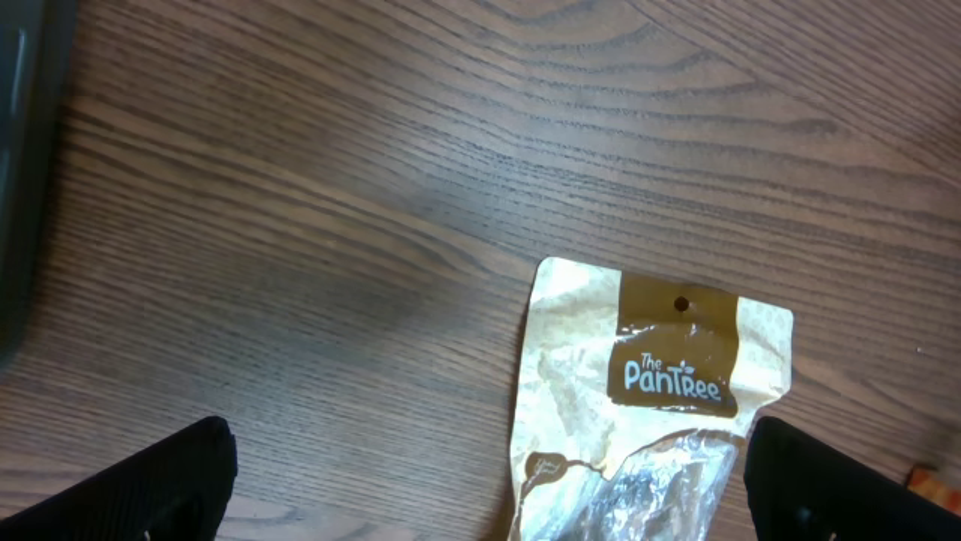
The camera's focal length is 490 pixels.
Prompt: The snack pouch: nearer than 8 cm to the end effector's fingertips?
Response: No.

